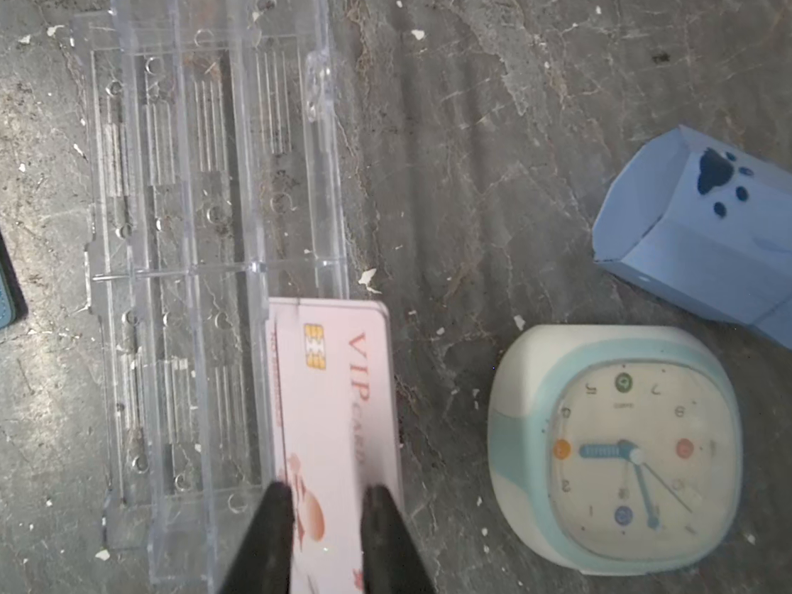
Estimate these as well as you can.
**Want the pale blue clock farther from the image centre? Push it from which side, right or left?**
left

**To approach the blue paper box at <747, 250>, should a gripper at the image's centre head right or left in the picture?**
right

